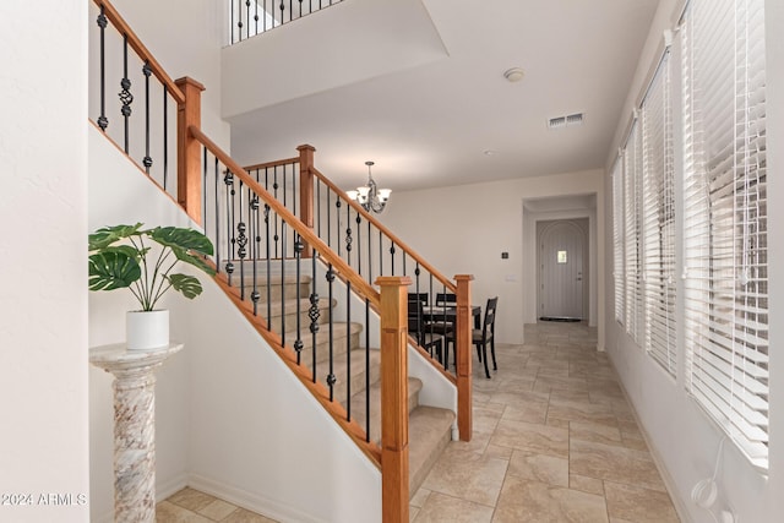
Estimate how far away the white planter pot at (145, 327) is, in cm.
149.7
